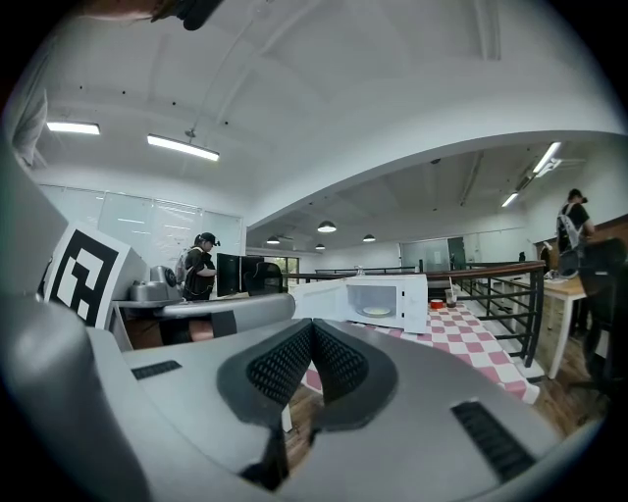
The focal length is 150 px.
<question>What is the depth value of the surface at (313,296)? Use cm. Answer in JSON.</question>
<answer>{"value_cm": 64}</answer>
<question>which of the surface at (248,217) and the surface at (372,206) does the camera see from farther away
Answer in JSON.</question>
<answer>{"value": "surface at (372,206)"}</answer>
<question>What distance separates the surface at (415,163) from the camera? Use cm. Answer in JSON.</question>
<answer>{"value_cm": 128}</answer>
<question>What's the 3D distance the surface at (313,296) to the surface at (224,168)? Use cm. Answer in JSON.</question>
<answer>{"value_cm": 407}</answer>
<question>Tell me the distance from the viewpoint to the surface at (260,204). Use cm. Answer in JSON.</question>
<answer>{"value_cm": 329}</answer>
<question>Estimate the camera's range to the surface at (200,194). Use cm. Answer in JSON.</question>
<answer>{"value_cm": 280}</answer>
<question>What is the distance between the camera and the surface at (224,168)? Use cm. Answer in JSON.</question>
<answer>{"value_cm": 312}</answer>
